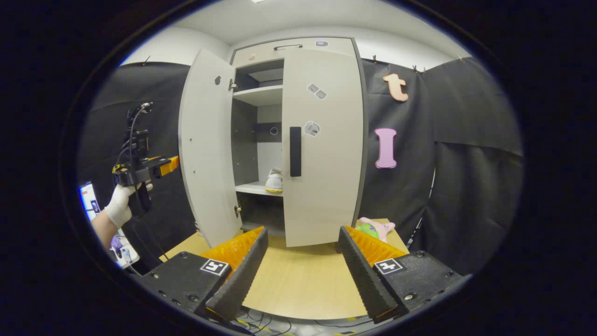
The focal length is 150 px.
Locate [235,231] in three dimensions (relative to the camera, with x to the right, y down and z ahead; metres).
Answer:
(-0.277, 0.295, 0.555)

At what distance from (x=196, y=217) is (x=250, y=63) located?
0.663 metres

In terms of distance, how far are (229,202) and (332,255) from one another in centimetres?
51.8

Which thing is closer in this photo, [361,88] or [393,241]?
[361,88]

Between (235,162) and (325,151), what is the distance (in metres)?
0.384

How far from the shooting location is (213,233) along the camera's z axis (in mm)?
414

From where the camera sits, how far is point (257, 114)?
2.501 ft

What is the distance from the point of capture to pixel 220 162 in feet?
1.573

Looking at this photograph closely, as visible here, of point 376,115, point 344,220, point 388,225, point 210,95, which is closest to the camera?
point 210,95

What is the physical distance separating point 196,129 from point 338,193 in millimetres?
490

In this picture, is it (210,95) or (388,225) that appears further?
(388,225)

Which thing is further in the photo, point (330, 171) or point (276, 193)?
point (276, 193)

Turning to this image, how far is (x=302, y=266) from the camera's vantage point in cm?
50.1

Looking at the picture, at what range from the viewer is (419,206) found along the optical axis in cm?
91.4

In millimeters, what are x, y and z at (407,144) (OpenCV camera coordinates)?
(772, -216, 847)

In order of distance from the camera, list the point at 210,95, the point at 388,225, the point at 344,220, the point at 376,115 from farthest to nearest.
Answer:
the point at 376,115
the point at 388,225
the point at 344,220
the point at 210,95

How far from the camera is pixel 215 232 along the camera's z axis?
42.2cm

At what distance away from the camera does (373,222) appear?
2.363 feet

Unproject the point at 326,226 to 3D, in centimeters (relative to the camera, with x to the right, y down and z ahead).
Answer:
(9.6, 22.2, 49.7)

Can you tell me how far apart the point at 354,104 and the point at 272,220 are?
2.129 feet

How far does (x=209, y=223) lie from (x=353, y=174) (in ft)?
1.660

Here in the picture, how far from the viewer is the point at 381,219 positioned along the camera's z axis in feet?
3.078

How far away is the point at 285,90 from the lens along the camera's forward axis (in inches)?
14.92
